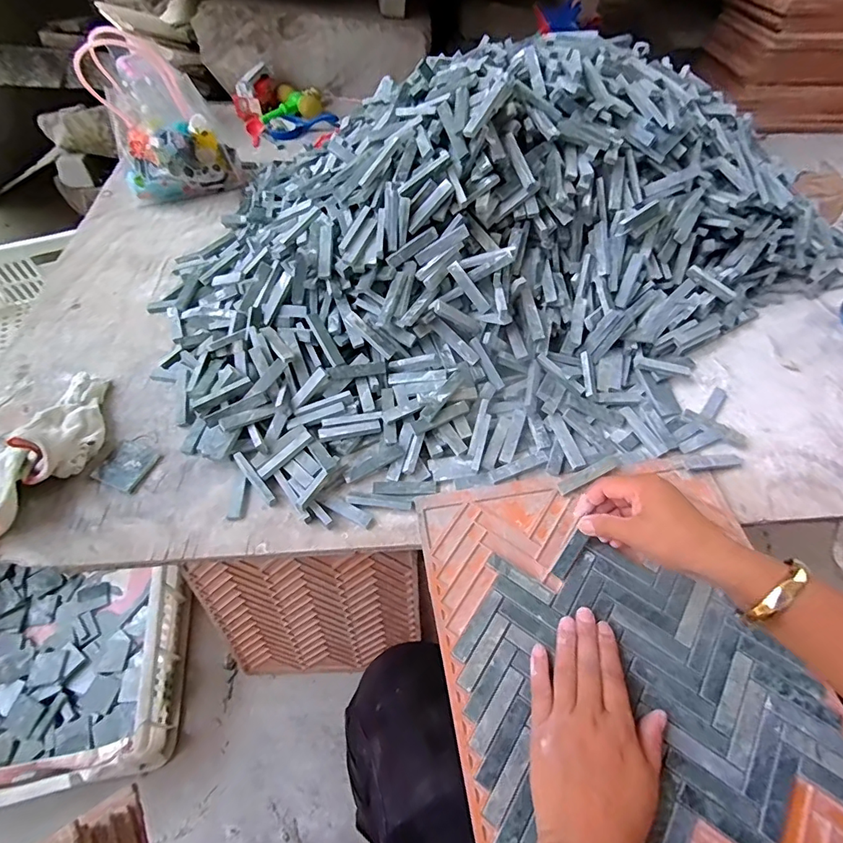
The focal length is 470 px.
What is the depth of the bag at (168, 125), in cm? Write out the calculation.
Edge pixels: (107, 25), (191, 199)
Real span ≈ 27.4 cm
Span in pixels = √((191 − 107)² + (199 − 25)²) = 193 px
Depth = focal length × real span / span in pixels = 470 × 27.4 / 193 = 66.7 cm
